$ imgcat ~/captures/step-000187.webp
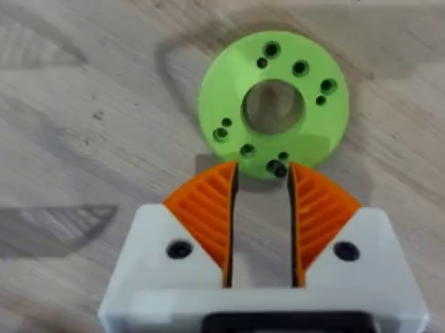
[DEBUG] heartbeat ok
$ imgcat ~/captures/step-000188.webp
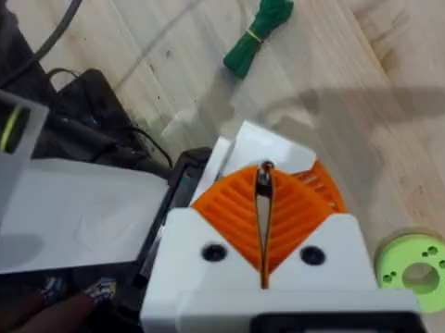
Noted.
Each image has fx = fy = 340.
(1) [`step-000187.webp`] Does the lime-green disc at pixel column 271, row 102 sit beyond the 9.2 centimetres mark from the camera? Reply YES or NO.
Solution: YES.
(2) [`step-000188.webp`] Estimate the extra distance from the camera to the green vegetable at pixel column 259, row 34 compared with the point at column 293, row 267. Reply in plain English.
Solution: I'd say 25.8 centimetres.
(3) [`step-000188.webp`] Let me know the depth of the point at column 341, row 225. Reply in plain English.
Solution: 12.6 centimetres.
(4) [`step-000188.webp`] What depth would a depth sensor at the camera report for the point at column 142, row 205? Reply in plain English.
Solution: It's about 23.2 centimetres away.
